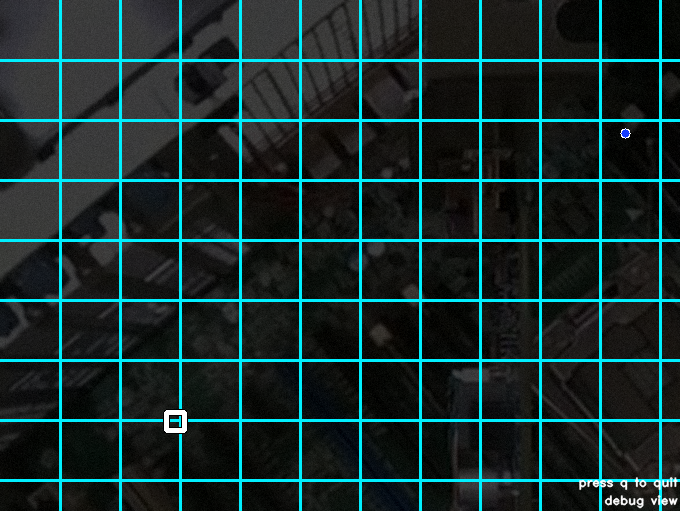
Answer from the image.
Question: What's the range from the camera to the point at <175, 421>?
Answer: From the viewpoint of this photo, the point at <175, 421> is 0.388m away.

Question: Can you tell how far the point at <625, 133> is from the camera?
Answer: The estimated depth of the point at <625, 133> from the camera is 0.383m.

